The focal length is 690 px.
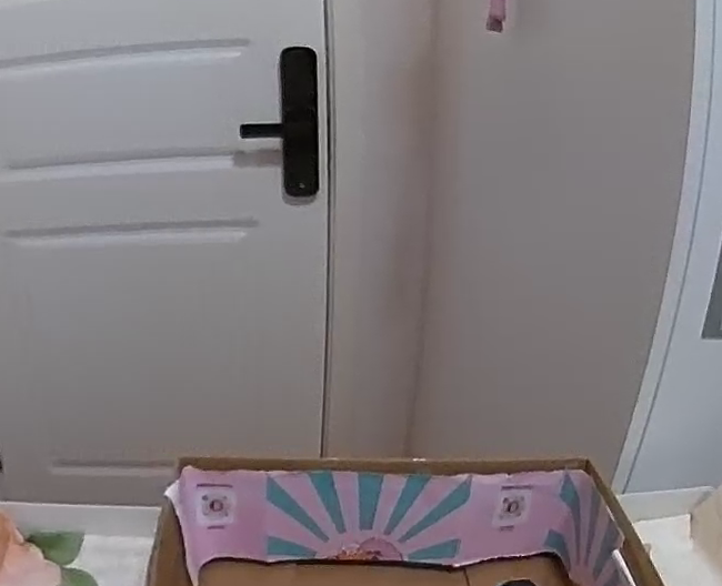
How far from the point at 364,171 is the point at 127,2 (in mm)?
518

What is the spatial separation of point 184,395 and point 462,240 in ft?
2.176

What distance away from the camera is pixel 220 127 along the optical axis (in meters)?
1.177

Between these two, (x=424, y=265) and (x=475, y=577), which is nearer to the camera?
(x=475, y=577)

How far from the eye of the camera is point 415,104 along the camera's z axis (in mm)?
1212

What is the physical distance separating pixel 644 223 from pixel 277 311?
0.883 meters

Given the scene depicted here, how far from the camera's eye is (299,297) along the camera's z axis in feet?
4.322

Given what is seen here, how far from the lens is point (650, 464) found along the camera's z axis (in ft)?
1.914

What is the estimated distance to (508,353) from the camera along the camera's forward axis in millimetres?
884

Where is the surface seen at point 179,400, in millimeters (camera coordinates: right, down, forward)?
(-374, 220, 1370)

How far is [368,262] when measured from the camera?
1311 mm

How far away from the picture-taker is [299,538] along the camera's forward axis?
0.482 metres

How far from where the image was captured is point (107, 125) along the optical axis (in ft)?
3.756

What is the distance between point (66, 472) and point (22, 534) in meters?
1.015

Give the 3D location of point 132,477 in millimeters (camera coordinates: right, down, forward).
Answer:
(-504, 412, 1429)

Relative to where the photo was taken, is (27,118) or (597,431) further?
(27,118)

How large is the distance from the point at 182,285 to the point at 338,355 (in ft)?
1.116

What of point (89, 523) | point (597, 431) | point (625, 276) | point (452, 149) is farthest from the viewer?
point (452, 149)

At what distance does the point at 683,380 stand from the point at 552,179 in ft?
0.898

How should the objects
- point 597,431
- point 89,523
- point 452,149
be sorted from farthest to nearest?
point 452,149 > point 597,431 > point 89,523

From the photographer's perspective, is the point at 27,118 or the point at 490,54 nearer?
the point at 490,54

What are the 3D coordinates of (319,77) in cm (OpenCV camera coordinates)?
(-6.0, -38.1, 116.8)

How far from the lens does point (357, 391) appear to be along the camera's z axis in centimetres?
142.0
